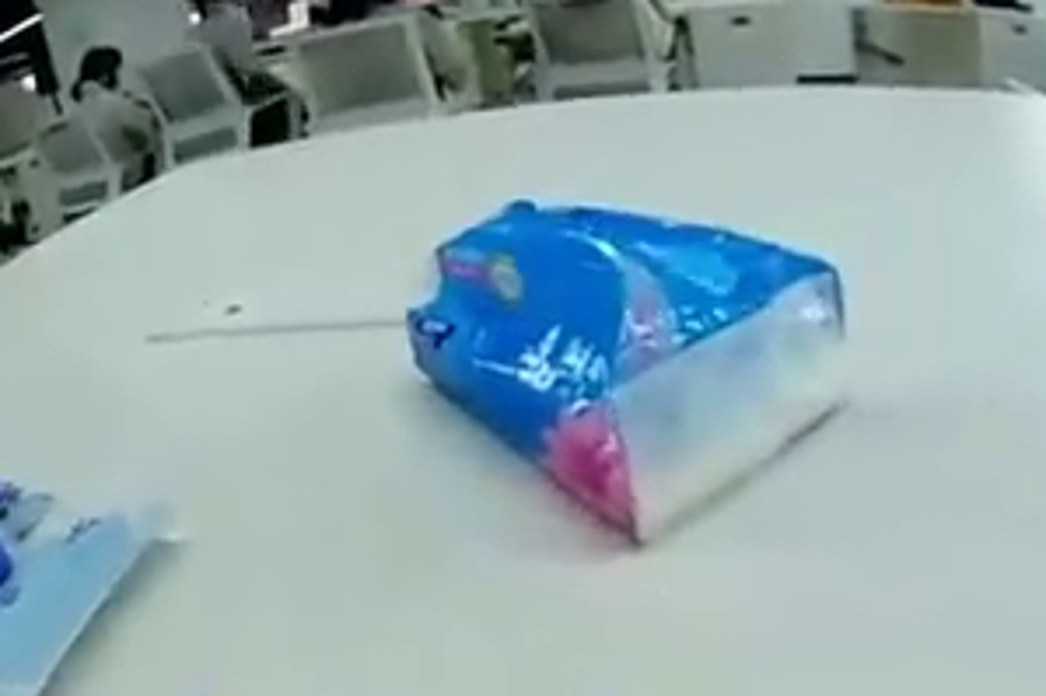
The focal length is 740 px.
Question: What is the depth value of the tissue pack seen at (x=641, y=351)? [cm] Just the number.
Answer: 19.1

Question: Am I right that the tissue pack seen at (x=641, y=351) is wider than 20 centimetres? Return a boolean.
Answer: false

